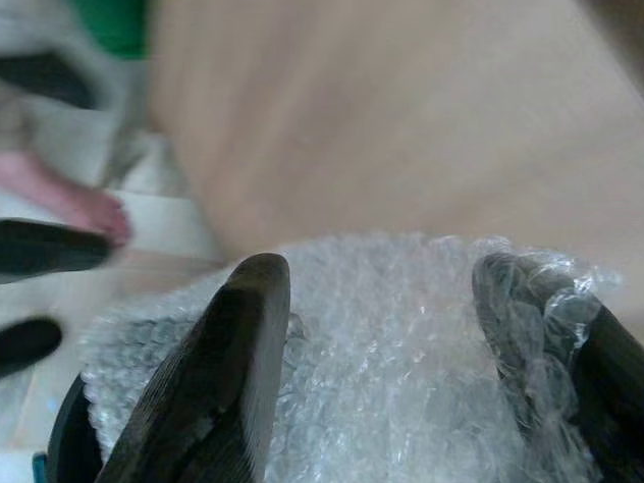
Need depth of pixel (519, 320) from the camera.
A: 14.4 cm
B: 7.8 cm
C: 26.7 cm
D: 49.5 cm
B

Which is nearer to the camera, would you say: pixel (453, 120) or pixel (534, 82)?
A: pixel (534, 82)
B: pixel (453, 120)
A

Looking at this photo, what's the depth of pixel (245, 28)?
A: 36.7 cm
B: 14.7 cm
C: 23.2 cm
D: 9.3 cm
A

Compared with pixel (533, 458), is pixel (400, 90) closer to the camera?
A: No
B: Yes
A

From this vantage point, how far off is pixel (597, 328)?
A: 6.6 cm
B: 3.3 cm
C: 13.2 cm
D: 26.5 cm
A

